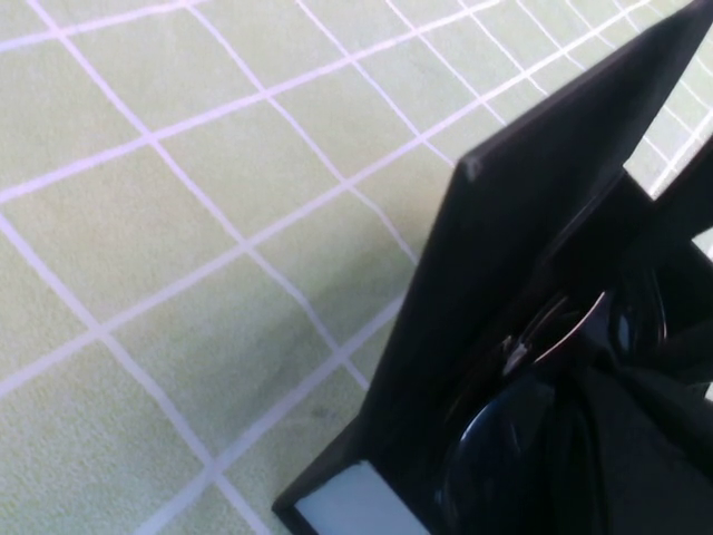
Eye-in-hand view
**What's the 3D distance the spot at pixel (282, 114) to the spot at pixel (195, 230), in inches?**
2.3in.

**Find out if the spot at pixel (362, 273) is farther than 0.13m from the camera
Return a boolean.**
True

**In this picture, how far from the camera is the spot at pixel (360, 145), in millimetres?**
224mm.

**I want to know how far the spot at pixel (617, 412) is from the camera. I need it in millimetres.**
98mm.

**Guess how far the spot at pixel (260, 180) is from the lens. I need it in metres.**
0.194m.

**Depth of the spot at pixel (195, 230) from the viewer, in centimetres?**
17.4cm.

